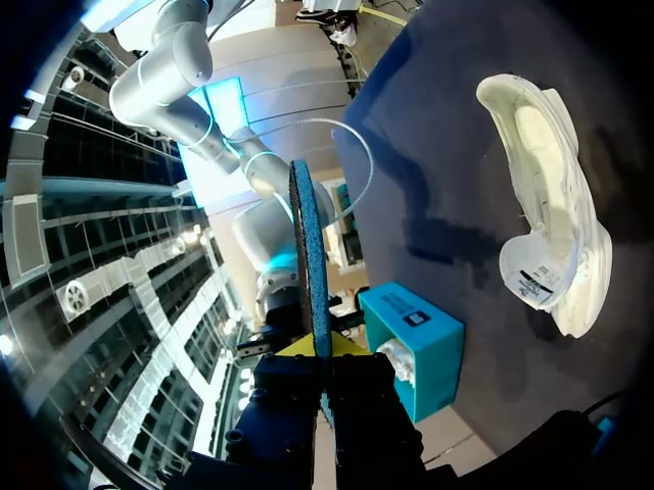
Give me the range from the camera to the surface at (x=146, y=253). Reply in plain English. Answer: The range from the camera to the surface at (x=146, y=253) is 141.2 in.
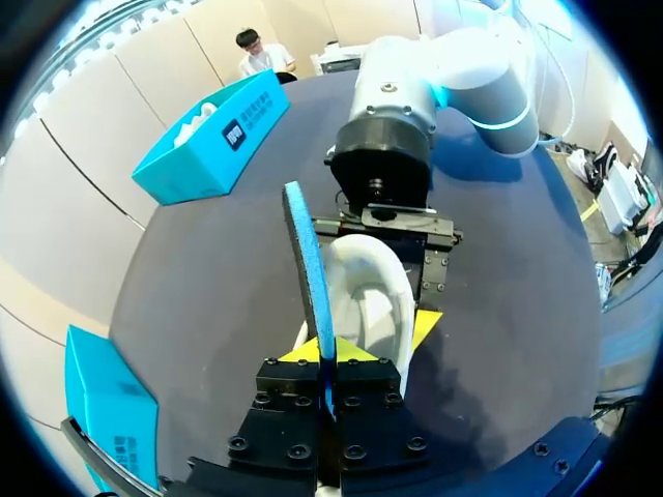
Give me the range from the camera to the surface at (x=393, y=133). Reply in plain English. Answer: The range from the camera to the surface at (x=393, y=133) is 4.4 in.
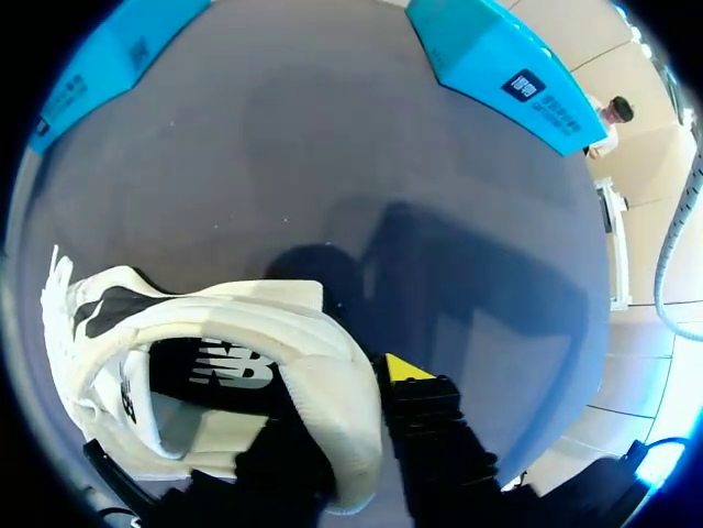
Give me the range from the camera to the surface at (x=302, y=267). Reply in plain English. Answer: The range from the camera to the surface at (x=302, y=267) is 6.1 in.
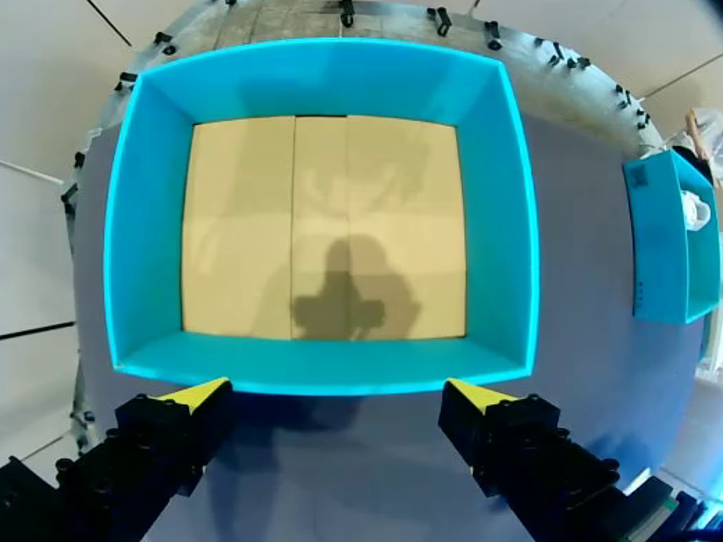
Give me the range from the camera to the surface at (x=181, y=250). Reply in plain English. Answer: The range from the camera to the surface at (x=181, y=250) is 12.6 in.
